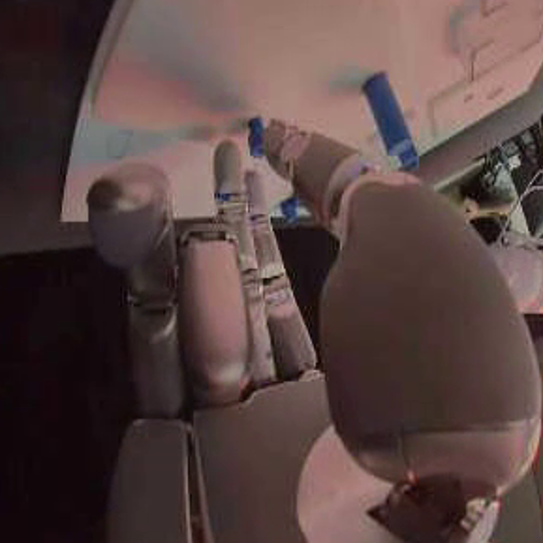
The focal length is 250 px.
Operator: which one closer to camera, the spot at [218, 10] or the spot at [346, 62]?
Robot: spot at [218, 10]
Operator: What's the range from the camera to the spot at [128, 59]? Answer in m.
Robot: 0.07
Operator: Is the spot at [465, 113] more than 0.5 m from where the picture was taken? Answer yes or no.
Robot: No
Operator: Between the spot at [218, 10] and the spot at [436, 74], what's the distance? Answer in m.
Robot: 0.17
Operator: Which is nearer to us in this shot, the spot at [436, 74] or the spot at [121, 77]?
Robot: spot at [121, 77]
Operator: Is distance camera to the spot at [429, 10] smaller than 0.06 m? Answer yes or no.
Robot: No
